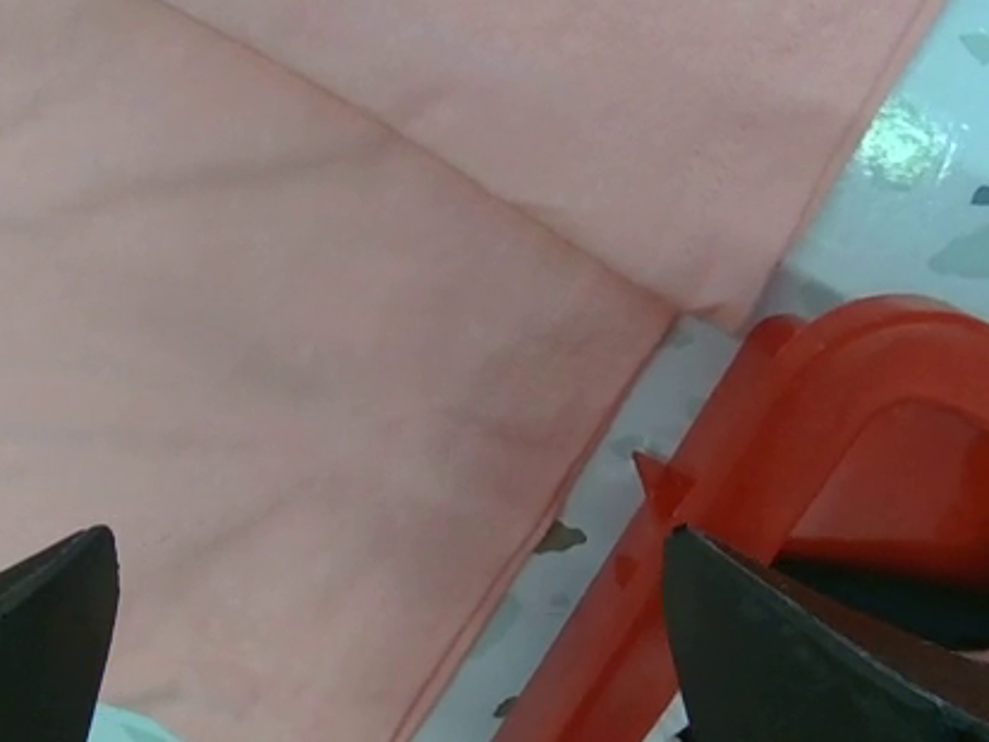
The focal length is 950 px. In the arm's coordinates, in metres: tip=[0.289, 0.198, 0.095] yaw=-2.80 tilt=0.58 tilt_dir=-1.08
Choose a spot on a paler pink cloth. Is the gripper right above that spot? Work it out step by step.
Paler pink cloth: pixel (245, 207)
Spot straight below the gripper: (422, 406)
Error right in the picture ~ -0.041 m
Error up in the picture ~ 0.046 m
Picture right, in the arm's axes = (cos(yaw), sin(yaw)) = (cos(-2.80), sin(-2.80)) = (-0.942, -0.335)
Picture up, in the arm's axes = (-sin(yaw), cos(yaw)) = (0.335, -0.942)
Move = error right * picture right + error up * picture up = -0.041 * (-0.942, -0.335) + 0.046 * (0.335, -0.942) = (0.054, -0.030) m
New position = tip + move = (0.289, 0.198) + (0.054, -0.030) = (0.343, 0.168) m
Length of the move = sqrt(0.054**2 + (-0.030)**2) = 0.062 m
Lined up (within 0.02 m)? 0.062 >= 0.02, so no
